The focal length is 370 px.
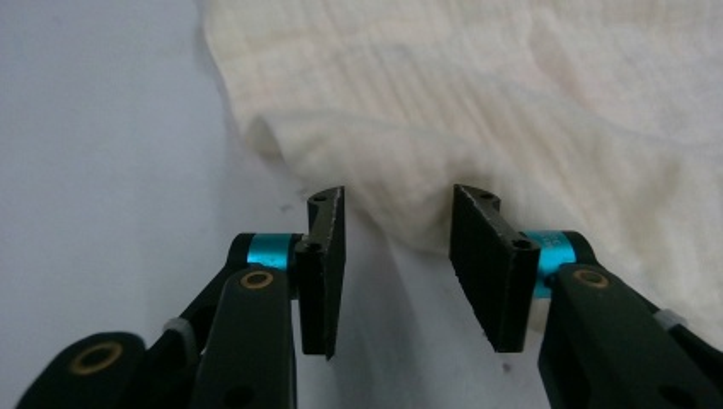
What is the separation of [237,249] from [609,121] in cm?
13.6

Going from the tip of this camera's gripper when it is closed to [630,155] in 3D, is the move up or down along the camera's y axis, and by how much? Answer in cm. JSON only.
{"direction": "up", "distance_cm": 2.1}

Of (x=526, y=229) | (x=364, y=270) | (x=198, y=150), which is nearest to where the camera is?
(x=526, y=229)

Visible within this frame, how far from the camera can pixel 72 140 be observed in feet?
0.487

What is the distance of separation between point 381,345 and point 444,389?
0.022 m

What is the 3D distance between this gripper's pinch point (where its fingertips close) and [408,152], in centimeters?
2.3

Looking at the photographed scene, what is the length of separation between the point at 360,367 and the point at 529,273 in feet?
0.201

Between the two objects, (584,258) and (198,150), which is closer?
(584,258)

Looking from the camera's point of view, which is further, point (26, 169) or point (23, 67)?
point (23, 67)

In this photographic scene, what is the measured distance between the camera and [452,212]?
10.5 centimetres

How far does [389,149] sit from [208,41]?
0.352 ft

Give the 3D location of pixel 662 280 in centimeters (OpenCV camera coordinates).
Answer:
(8.9, 2.3, 10.8)

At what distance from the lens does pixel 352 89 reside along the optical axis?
0.147 metres

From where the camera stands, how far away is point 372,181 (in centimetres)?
11.4

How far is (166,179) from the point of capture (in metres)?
0.139

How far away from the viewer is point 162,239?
5.09 inches

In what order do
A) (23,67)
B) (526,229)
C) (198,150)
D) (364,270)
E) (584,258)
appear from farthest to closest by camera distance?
(23,67), (198,150), (364,270), (526,229), (584,258)

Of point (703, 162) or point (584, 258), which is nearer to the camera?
point (584, 258)

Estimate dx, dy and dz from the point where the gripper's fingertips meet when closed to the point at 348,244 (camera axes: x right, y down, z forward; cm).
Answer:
(-1.3, 0.7, 1.2)

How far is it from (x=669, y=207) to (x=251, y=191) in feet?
0.434

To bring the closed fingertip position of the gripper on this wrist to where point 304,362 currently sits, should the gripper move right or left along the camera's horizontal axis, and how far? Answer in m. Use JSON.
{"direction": "left", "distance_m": 0.026}

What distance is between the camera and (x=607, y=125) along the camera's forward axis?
13.3cm

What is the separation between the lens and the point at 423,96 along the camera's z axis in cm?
14.2

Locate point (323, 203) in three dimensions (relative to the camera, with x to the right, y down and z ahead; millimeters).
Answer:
(-9, 0, 93)

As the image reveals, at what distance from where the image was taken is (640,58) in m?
0.148

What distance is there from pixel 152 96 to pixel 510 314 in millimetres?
158

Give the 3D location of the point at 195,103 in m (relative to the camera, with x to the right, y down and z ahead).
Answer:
(-0.068, -0.042, 0.152)
